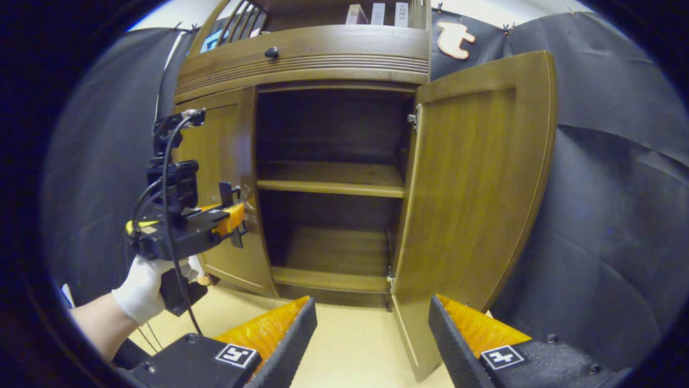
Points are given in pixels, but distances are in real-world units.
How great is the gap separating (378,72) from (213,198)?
1.438 ft

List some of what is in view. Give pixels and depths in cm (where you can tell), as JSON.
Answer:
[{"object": "wooden shelf", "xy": [333, 179], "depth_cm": 47.4}, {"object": "shoe cabinet", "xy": [316, 61], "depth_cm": 34.1}, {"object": "small dark knob", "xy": [272, 52]}, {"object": "bottom board", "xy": [333, 279], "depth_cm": 55.9}]

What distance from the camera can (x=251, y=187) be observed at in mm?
402

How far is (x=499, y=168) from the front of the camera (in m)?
0.147

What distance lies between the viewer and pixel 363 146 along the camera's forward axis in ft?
2.399

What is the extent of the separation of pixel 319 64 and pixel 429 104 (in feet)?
0.701

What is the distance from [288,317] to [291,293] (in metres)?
0.578

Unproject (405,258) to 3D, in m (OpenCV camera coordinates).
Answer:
(0.119, 0.144, 0.415)

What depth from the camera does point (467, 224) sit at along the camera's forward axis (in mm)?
197

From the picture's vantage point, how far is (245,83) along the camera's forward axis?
1.192 feet

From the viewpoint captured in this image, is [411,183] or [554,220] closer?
[411,183]

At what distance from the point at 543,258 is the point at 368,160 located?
762 millimetres

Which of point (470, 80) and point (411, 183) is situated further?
point (411, 183)

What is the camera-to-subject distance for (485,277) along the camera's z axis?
0.500 ft

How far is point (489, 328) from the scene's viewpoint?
7.7 cm

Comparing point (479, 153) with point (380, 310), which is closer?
point (479, 153)

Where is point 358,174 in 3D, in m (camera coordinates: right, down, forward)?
(0.032, -0.052, 0.531)

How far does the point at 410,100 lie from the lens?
41.7 centimetres
